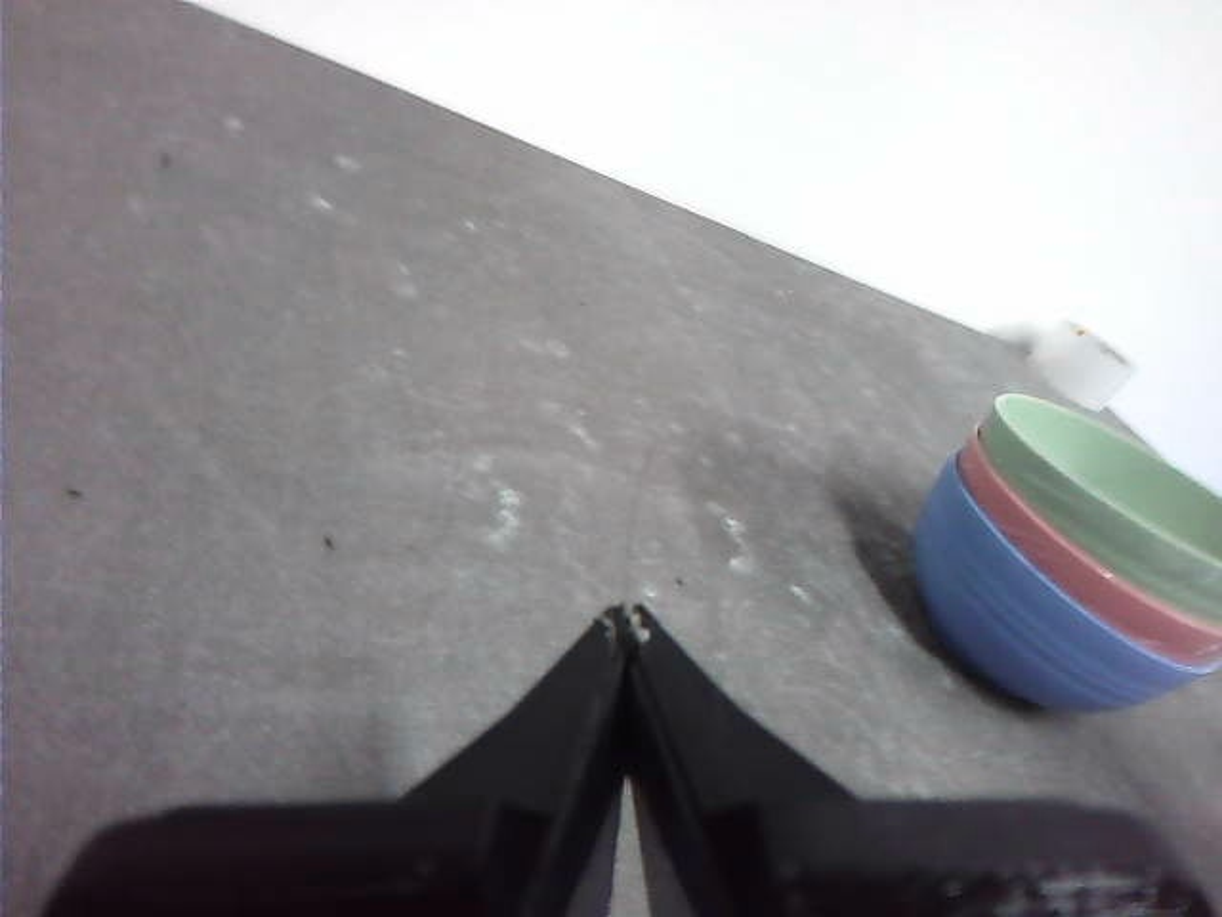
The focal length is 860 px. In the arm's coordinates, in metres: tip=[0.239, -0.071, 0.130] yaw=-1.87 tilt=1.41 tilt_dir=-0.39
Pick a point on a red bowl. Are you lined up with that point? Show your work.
Red bowl: at (1177, 635)
Going straight down, the gripper lands: below the image
Error right in the image ≈ 0.273 m
Error up in the image ≈ 0.170 m
Image right, in the arm's axes = (cos(yaw), sin(yaw)) = (cos(-1.87), sin(-1.87)) = (-0.295, -0.956)
Image up, in the arm's axes = (-sin(yaw), cos(yaw)) = (0.956, -0.295)
Move = error right × image right + error up × image up = 0.273 × (-0.295, -0.956) + 0.170 × (0.956, -0.295) = (0.082, -0.311) m
New position = tip + move = (0.239, -0.071) + (0.082, -0.311) = (0.321, -0.382) m
Length of the move = √(0.082² + (-0.311)²) = 0.322 m
Lined up (within 0.02 m)? 0.322 ≥ 0.02, so no
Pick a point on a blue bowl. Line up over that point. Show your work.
Blue bowl: at (999, 612)
Going straight down, the gripper lands: below the image
Error right in the image ≈ 0.228 m
Error up in the image ≈ 0.201 m
Image right, in the arm's axes = (cos(yaw), sin(yaw)) = (cos(-1.87), sin(-1.87)) = (-0.295, -0.956)
Image up, in the arm's axes = (-sin(yaw), cos(yaw)) = (0.956, -0.295)
Move = error right × image right + error up × image up = 0.228 × (-0.295, -0.956) + 0.201 × (0.956, -0.295) = (0.125, -0.277) m
New position = tip + move = (0.239, -0.071) + (0.125, -0.277) = (0.364, -0.348) m
Length of the move = √(0.125² + (-0.277)²) = 0.304 m
Lined up already (within 0.02 m)? 0.304 ≥ 0.02, so no
